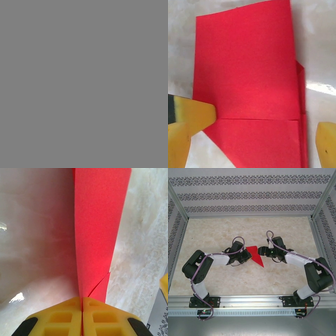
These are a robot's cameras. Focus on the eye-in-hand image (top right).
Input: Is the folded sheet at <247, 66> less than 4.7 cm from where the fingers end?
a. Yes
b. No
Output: b
